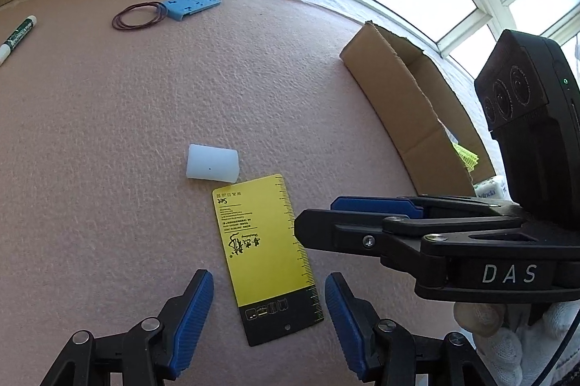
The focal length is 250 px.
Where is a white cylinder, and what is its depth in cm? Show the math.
Position in the image: (213, 162)
Opposite edges: (186, 160), (239, 166)
Size in pixels = sqrt((239 - 186)^2 + (166 - 160)^2) = 53 px
Real size ≈ 3.1 cm
Depth = focal length * real size / size in pixels = 250 * 3.1 / 53 = 14.6 cm
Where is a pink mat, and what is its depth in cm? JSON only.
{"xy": [85, 175], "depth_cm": 11.5}
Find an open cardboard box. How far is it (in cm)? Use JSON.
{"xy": [403, 95], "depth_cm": 20.9}
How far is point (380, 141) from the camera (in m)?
0.235
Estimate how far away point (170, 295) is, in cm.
11.6
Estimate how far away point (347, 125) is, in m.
0.220
